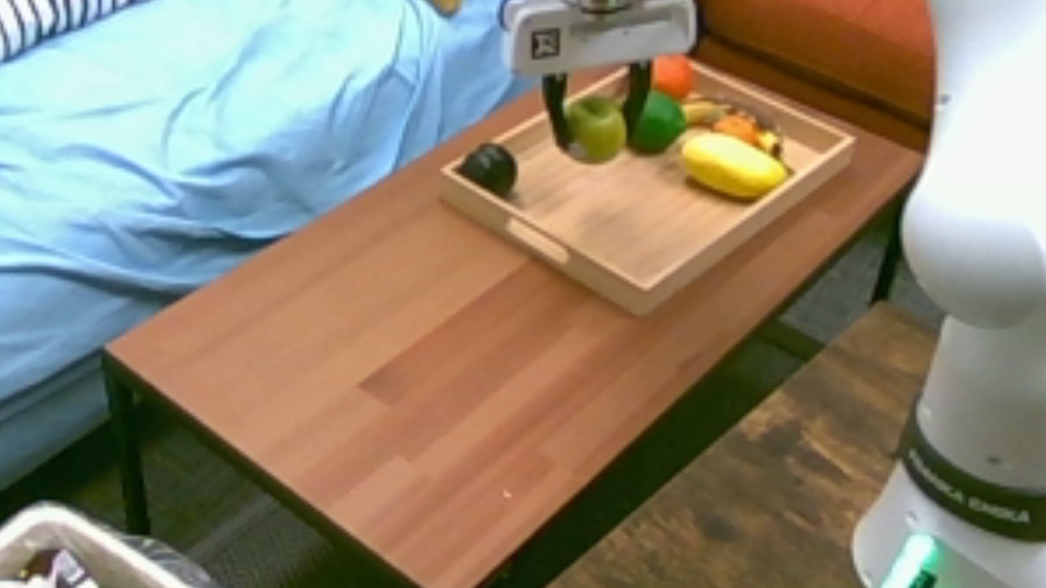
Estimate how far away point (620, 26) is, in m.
1.406
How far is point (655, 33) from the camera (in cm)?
141.6
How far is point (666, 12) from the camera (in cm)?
141.0
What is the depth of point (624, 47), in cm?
141.6
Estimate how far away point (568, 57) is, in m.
1.408
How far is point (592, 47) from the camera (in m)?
1.408
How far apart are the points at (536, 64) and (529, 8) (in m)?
0.060
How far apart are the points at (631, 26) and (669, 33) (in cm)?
4.4
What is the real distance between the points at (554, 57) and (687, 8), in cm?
14.2
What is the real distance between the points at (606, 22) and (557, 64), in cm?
6.4
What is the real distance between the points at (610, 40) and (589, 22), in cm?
3.1
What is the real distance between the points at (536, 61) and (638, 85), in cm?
12.3
